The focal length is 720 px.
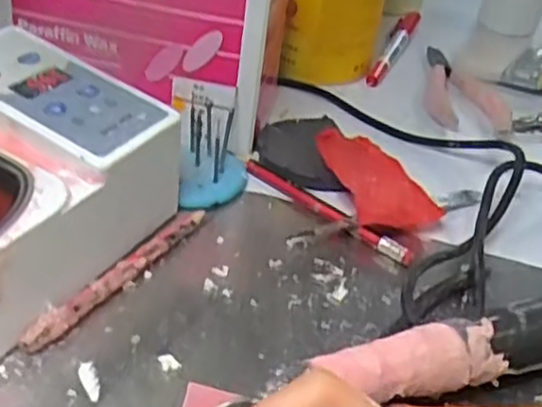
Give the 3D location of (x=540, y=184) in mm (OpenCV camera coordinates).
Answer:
(155, -11, 423)

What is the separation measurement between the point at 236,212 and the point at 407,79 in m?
0.21

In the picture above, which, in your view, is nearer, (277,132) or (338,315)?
(338,315)

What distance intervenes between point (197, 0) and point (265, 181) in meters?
0.10

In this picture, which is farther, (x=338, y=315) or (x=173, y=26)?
(x=173, y=26)

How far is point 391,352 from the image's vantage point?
27.0 centimetres

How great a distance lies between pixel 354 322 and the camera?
32.2 centimetres

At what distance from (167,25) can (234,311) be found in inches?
6.18

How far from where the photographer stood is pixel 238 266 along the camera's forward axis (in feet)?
1.12

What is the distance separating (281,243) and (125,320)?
0.295 feet

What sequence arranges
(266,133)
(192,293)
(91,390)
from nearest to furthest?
(91,390), (192,293), (266,133)

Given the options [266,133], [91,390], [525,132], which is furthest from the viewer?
[525,132]

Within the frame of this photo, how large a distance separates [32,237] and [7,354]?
5.0cm

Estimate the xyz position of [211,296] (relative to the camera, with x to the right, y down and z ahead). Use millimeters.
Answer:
(-27, 42, 324)

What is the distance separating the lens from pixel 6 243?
0.845 feet

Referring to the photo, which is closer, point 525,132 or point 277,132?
point 277,132

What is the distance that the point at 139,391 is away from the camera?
277mm

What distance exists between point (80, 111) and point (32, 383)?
0.392 feet

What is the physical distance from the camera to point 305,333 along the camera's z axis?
1.028 feet

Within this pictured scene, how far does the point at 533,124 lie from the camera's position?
48.7cm

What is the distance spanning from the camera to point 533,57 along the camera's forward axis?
0.58 metres

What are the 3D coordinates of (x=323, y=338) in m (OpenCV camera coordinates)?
(0.022, 0.058, 0.312)

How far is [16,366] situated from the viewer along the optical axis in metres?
0.28
